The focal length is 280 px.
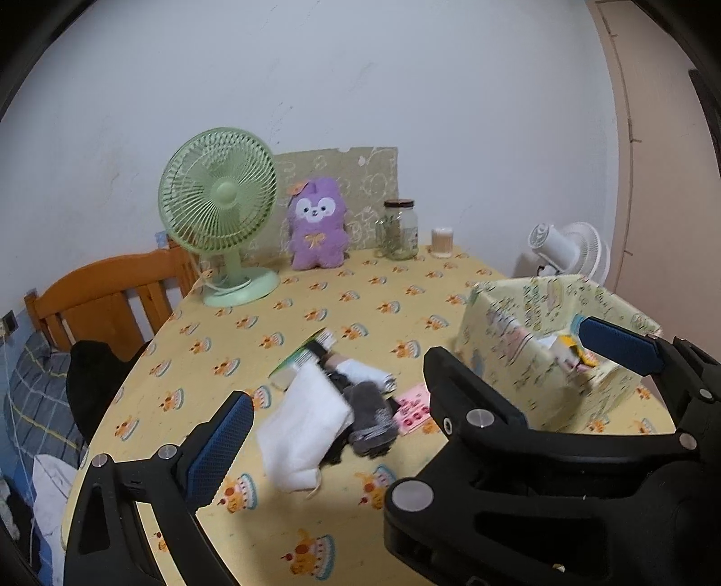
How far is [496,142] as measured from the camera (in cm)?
66.1

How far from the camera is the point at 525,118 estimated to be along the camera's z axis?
623mm

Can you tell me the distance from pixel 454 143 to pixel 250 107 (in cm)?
56.1

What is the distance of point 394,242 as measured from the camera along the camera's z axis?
0.646m

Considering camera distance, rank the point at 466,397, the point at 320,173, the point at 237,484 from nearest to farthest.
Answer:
the point at 466,397
the point at 237,484
the point at 320,173

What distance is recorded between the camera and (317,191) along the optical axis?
616mm

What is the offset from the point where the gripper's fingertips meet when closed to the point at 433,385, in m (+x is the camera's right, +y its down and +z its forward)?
(0.027, -0.008, -0.030)

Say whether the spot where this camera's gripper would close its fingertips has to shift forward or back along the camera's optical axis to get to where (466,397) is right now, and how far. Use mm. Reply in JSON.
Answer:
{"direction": "back", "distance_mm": 51}

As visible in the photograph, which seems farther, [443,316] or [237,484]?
[443,316]

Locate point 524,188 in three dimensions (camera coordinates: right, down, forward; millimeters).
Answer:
(536, -425, 745)

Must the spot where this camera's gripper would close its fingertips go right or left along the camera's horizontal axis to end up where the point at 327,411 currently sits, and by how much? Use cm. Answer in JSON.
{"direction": "left", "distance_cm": 2.6}

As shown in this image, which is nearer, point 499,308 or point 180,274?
point 499,308

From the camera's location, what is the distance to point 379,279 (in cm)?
56.1

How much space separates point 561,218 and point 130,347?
164.2cm

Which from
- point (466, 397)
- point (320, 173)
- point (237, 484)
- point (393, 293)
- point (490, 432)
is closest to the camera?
point (490, 432)

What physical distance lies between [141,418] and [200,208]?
317mm

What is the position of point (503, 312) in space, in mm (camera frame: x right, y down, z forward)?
(121, -2, 220)

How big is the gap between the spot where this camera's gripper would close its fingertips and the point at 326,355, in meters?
0.190

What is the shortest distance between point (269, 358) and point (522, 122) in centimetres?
97.9

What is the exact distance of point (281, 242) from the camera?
70.3 cm

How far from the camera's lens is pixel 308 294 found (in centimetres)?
52.0

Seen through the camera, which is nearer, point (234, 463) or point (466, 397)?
point (466, 397)

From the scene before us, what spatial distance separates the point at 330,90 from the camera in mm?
530

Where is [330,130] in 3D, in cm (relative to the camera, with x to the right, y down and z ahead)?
(-8.3, -46.7, 58.7)

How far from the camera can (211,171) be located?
35.0cm

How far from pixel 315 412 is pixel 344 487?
7.1 centimetres

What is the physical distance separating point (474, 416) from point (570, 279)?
0.343m
